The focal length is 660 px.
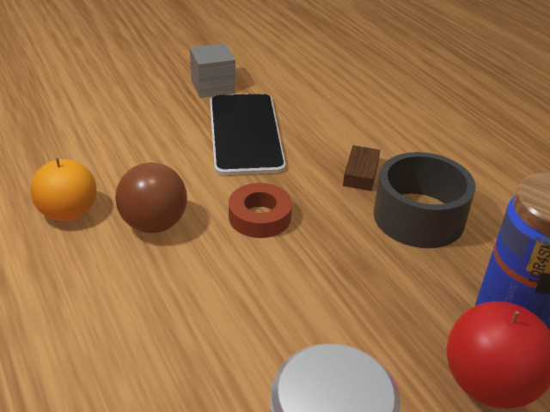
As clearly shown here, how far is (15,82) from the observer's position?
0.850 metres

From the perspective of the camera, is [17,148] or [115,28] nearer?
[17,148]

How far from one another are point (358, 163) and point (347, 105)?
148 mm

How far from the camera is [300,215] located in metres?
0.665

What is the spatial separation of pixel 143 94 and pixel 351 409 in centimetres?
57.2

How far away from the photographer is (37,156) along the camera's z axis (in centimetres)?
72.8

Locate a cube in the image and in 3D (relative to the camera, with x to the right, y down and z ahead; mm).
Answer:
[212, 70], at (-77, -166, 816)

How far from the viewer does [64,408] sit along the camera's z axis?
488 millimetres

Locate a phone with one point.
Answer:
[246, 135]

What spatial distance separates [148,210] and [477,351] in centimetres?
30.3

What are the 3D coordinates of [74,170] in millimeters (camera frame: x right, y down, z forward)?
(-188, -33, 622)

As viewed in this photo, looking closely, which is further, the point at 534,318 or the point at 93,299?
the point at 93,299

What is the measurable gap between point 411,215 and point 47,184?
33.6 centimetres

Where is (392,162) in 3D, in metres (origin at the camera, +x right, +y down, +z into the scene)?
(0.116, -0.043, 0.657)

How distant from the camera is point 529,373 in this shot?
0.456 metres

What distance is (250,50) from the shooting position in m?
0.940

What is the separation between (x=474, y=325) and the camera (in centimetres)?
47.6

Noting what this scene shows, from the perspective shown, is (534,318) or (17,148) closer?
(534,318)

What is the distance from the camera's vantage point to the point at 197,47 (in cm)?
83.9
